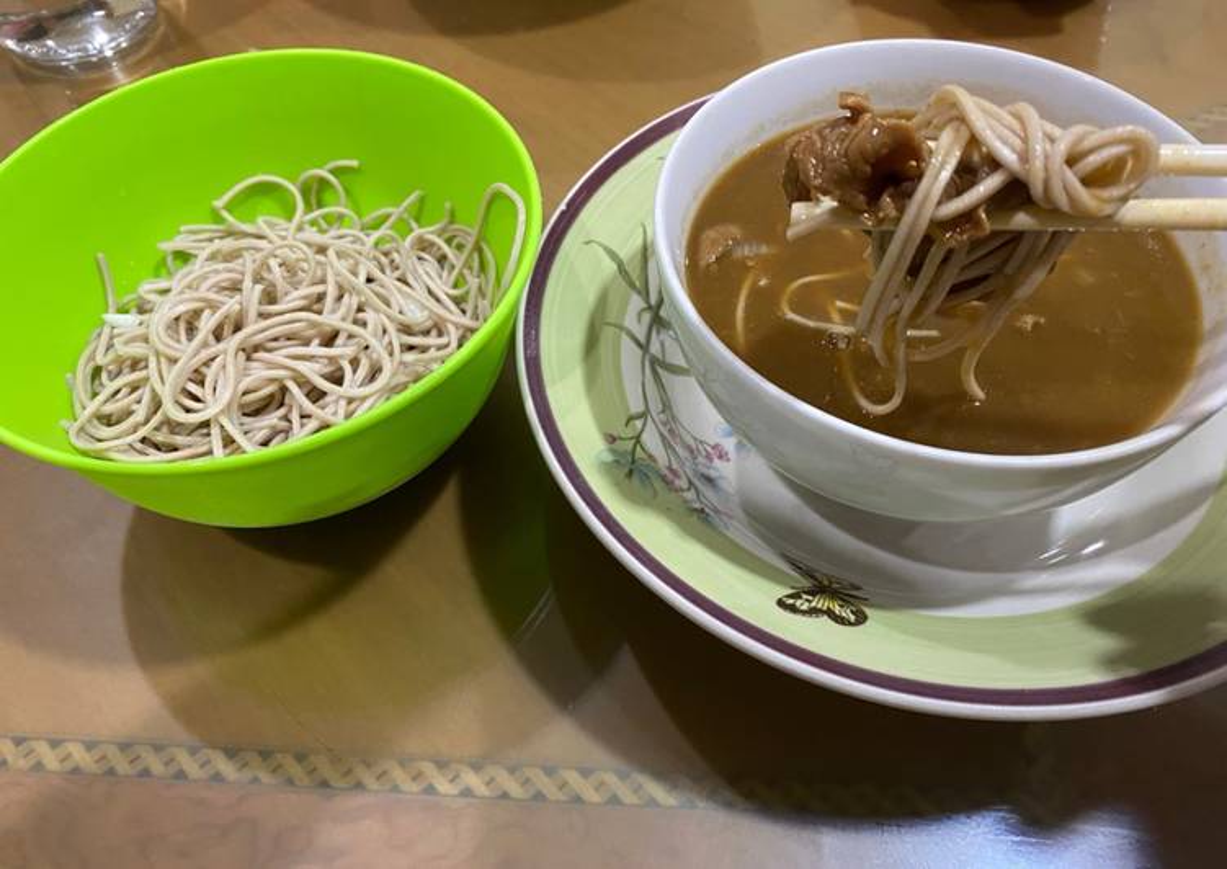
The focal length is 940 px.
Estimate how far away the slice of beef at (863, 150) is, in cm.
22.8
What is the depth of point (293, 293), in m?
0.331
